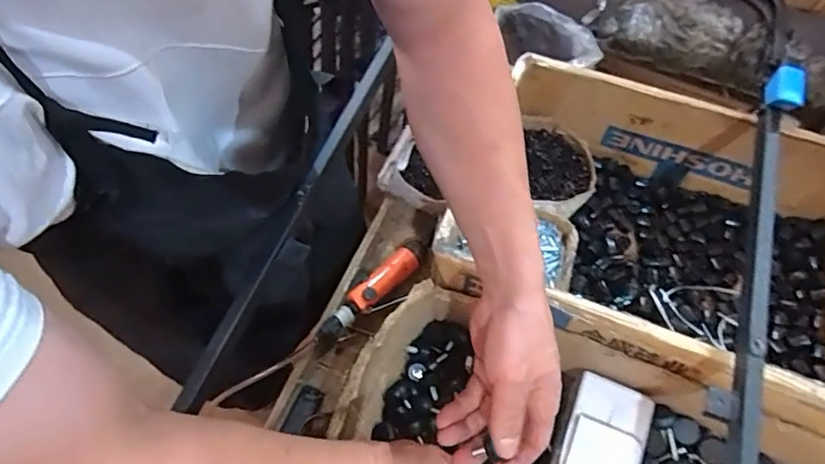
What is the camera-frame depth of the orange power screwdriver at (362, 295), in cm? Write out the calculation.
Edges: (318, 336), (417, 250)
Actual size parallel to the image plane: about 18.9 cm
Size in pixels = sqrt((417 - 318)^2 + (336 - 250)^2) = 131 px
Focal length: about 550 px
Distance from the camera = focal length * actual size / size in pixels = 550 * 18.9 / 131 = 79.4 cm
